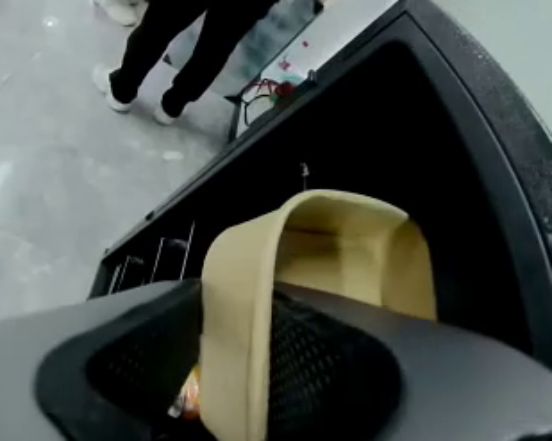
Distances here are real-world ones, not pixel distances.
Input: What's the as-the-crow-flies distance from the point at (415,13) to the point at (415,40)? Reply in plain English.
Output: About 1.1 inches apart.
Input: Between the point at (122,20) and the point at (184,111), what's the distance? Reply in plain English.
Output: Close to 27.2 inches.
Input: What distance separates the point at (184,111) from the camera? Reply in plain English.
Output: Roughly 49.8 inches from the viewpoint.
